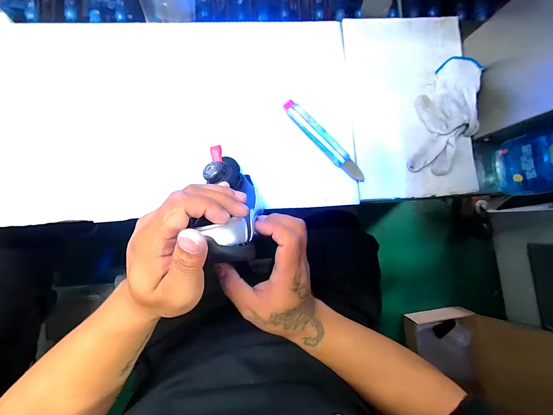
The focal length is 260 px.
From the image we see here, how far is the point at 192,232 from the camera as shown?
0.184 m

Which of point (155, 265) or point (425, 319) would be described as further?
point (425, 319)

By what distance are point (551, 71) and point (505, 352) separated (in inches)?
42.09

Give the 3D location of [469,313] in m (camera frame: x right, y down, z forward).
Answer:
(0.824, 0.456, 1.114)

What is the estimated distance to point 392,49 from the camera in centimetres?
44.3

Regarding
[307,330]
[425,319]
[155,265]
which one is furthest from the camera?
[425,319]

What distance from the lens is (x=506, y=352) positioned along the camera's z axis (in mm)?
955

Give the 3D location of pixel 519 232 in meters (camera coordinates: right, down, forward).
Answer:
(0.923, 0.096, 0.989)

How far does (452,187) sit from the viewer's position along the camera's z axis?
1.370ft

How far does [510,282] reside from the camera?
1.038 metres

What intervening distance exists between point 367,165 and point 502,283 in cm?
111.2

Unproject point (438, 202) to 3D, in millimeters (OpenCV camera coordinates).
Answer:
(691, -22, 1113)

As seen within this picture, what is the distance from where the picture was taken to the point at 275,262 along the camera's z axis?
0.276m

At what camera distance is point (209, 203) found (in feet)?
0.707

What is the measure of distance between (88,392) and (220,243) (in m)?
0.205

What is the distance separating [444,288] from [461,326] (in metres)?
0.209

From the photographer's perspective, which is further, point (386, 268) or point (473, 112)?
point (386, 268)

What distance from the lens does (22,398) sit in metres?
0.253

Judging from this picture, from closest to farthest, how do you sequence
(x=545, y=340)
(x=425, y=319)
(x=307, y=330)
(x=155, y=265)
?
(x=155, y=265), (x=307, y=330), (x=545, y=340), (x=425, y=319)

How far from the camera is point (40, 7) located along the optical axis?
43.5cm

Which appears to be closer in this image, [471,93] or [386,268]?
[471,93]

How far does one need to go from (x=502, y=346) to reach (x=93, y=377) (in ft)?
4.265

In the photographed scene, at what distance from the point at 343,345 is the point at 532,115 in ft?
1.250
